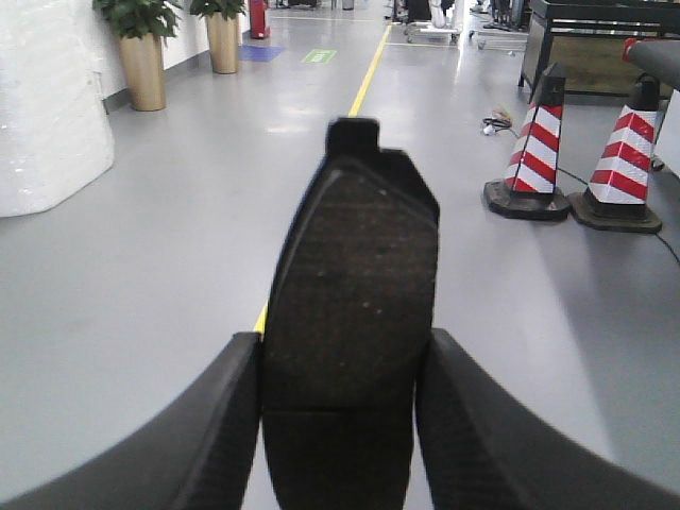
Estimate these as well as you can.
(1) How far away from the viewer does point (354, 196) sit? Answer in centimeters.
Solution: 11.8
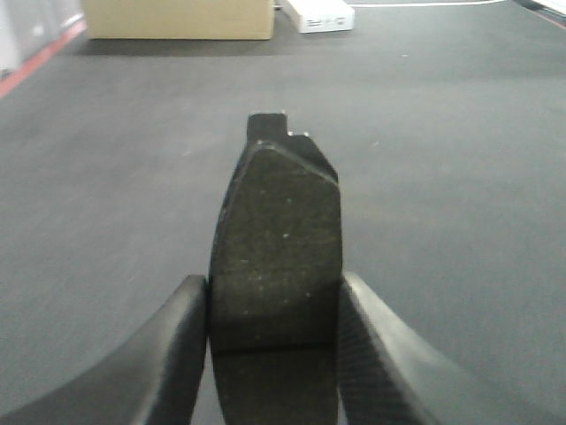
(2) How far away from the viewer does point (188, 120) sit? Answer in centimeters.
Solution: 70.2
